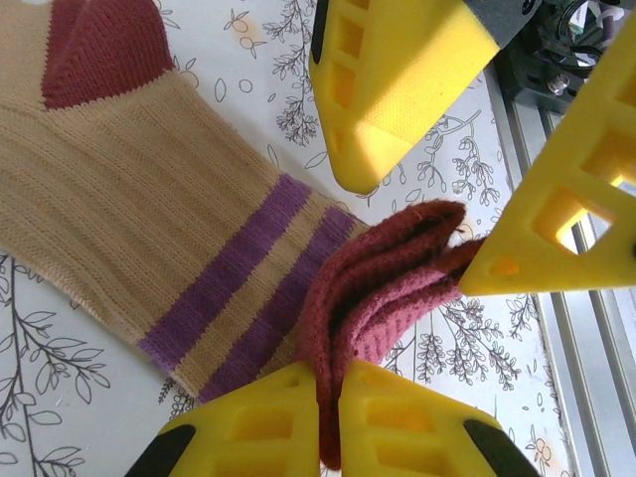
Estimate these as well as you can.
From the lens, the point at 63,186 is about 11.1 cm away.
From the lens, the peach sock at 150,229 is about 11.6 cm away.
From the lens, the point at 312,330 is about 8.2 cm away.
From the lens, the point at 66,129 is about 11.7 cm away.
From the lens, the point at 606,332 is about 19.7 cm away.
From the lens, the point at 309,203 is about 14.2 cm away.
